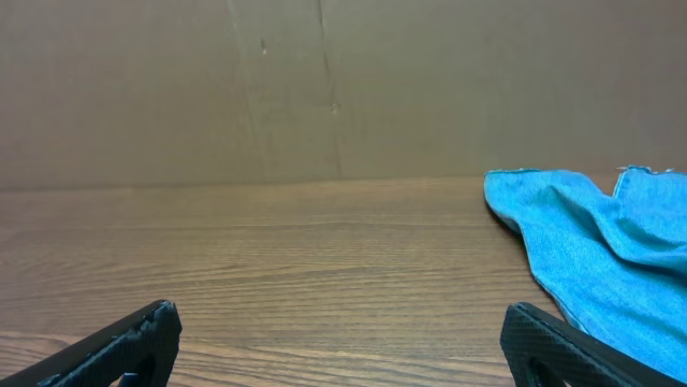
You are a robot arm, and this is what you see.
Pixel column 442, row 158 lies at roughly 60.4 centimeters from the camera.
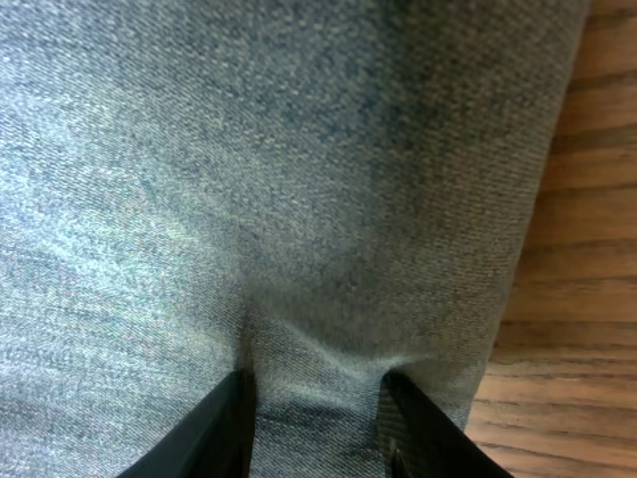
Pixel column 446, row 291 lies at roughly 8.3 centimeters from the camera.
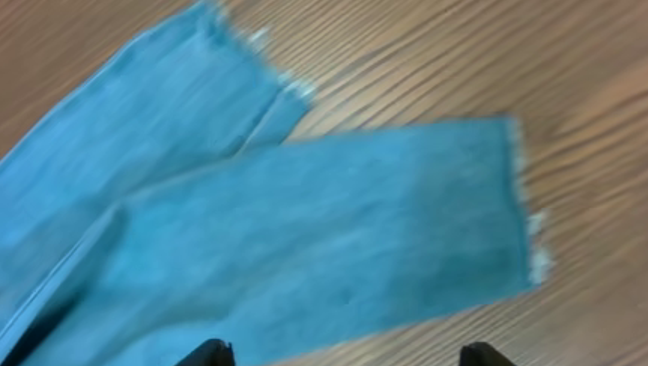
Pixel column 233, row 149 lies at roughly 37.4 centimeters from the camera.
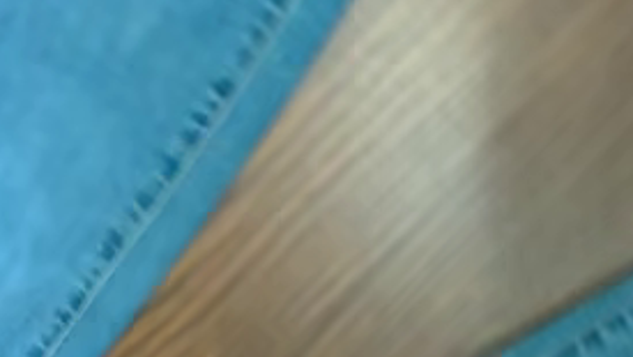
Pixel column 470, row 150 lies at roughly 30.5 centimeters from the camera.
